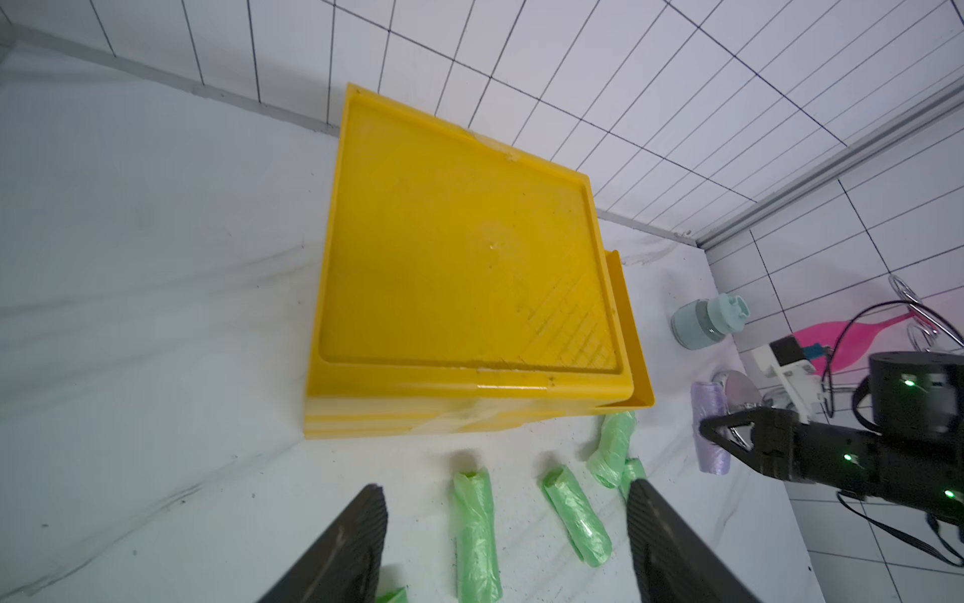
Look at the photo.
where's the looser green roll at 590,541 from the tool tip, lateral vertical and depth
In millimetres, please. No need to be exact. Right: 106 mm, then down: 315 mm, then forward: 168 mm
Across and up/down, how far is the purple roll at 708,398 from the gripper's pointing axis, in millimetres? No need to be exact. Right: 269 mm, then down: 211 mm
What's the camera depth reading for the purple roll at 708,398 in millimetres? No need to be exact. About 435 mm
